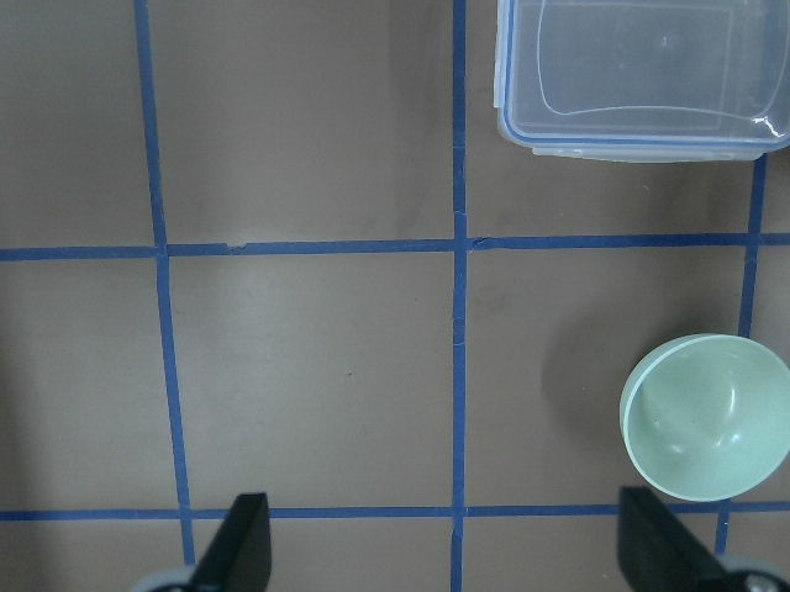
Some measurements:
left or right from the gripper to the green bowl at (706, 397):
right
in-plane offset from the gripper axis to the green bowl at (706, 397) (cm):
right: 24.9, then down: 5.9
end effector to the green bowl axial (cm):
32.0
